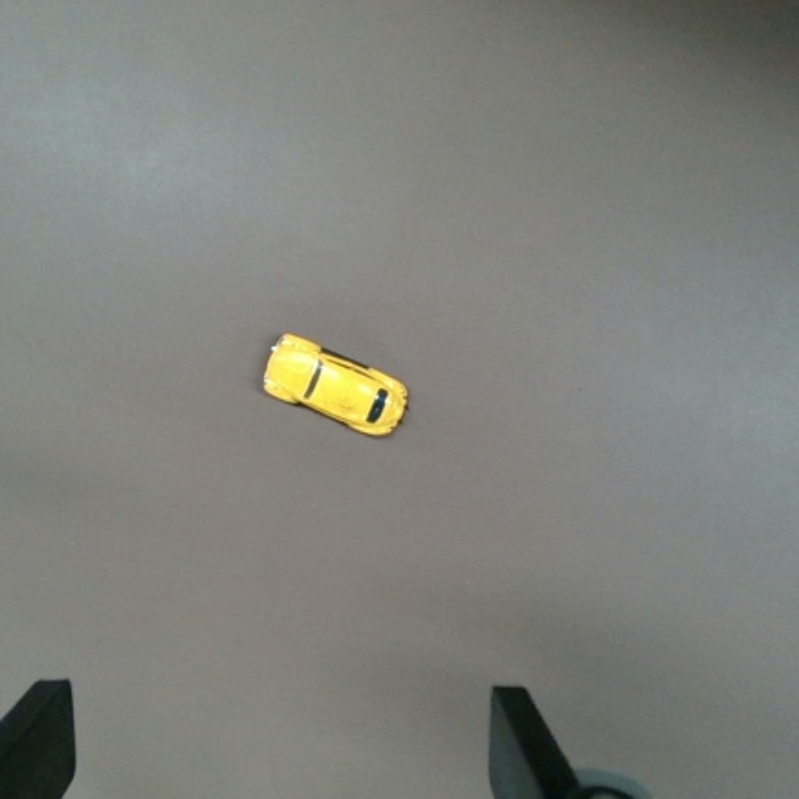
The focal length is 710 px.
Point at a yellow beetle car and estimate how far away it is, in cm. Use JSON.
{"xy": [306, 374], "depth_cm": 50.9}
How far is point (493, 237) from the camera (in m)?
0.52
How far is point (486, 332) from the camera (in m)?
0.53
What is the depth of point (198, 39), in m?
0.51
